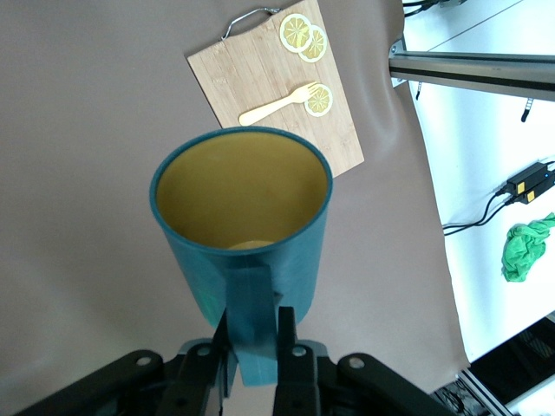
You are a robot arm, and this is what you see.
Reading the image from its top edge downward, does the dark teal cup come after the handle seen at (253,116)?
yes
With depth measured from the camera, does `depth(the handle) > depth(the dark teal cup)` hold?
yes
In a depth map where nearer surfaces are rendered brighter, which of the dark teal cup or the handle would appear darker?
the handle
